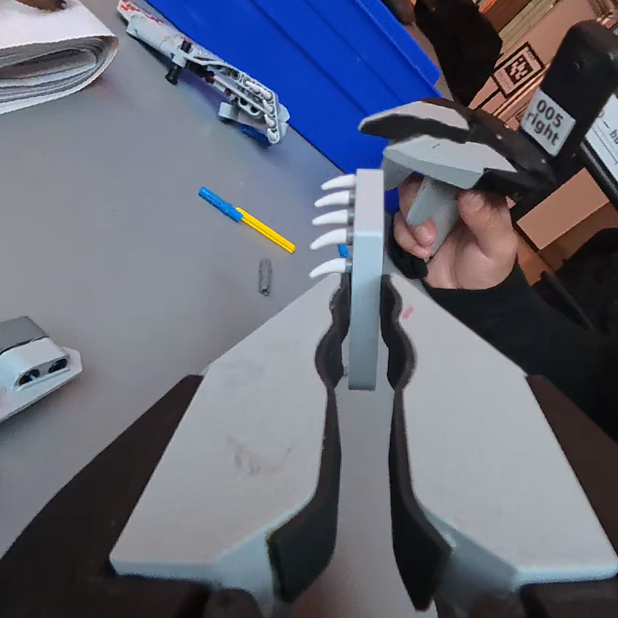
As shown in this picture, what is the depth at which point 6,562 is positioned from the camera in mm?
69

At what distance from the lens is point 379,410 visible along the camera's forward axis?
0.258 meters

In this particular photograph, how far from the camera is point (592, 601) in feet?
0.183

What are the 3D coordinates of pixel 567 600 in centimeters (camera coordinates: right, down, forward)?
(3.1, 3.5, 5.6)

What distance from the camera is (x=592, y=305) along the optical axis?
1.074 m

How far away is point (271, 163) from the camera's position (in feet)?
1.158

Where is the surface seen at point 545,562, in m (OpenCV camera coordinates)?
(0.030, 0.032, 0.060)

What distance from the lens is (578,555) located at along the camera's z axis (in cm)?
6.0

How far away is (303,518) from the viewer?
0.070m

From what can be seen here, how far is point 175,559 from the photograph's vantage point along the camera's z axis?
66mm

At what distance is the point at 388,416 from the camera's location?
0.857ft

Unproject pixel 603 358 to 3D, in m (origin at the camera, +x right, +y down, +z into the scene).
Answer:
(0.268, 0.046, 0.431)
